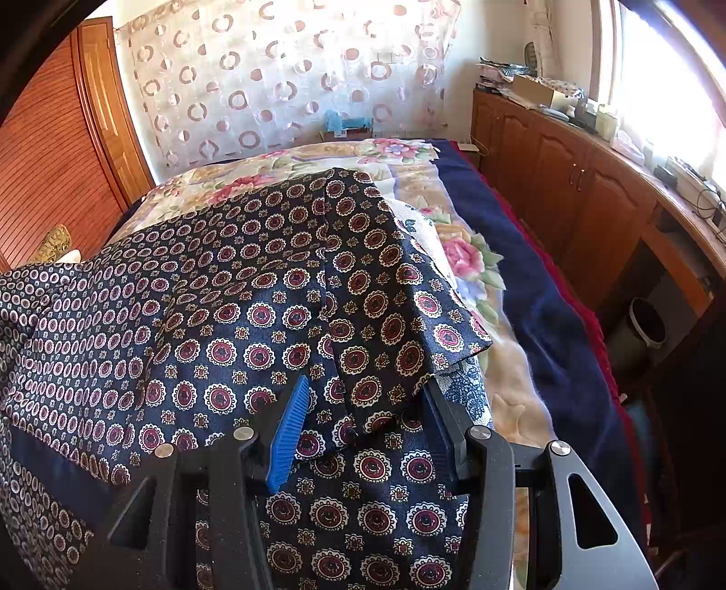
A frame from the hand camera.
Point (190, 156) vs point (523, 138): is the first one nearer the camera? No.
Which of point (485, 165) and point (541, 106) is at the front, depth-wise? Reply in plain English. I'd say point (541, 106).
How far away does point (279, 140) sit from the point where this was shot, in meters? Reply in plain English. 1.63 m from the camera.
